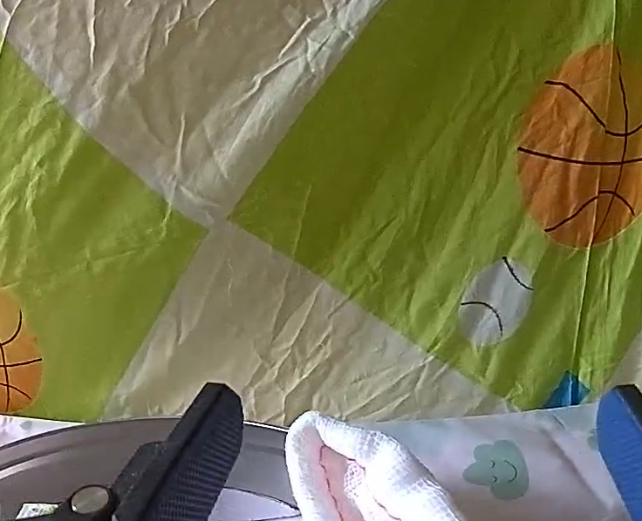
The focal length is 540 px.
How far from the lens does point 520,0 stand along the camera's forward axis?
367 millimetres

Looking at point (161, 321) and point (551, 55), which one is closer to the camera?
point (551, 55)

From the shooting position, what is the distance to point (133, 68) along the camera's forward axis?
0.369m

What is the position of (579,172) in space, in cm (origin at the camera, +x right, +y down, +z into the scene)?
(20.2, -7.0, 38.4)

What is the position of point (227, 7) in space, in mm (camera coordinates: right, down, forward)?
(-75, -184, 362)

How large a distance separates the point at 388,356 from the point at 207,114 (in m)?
0.236

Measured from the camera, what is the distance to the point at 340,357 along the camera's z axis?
43.2 centimetres

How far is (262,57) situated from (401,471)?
303 mm

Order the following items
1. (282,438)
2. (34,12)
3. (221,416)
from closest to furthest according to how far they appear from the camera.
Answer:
(221,416)
(282,438)
(34,12)

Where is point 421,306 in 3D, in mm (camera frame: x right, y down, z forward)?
(79, 37, 419)

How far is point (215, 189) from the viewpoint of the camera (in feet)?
1.283

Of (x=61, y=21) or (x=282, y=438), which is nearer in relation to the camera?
(x=282, y=438)

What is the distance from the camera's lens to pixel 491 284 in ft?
1.336

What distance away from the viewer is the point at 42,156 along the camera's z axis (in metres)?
0.379

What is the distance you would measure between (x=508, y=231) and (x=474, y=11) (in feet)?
0.576

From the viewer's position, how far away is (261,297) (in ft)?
1.392

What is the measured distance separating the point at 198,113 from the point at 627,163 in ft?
1.117

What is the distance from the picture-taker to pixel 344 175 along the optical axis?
39.9 cm

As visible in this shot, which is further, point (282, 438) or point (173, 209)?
point (173, 209)

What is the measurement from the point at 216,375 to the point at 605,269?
0.338 metres

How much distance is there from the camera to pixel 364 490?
0.612 ft

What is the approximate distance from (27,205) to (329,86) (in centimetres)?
25.7

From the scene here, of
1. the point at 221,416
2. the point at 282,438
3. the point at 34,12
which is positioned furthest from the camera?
the point at 34,12
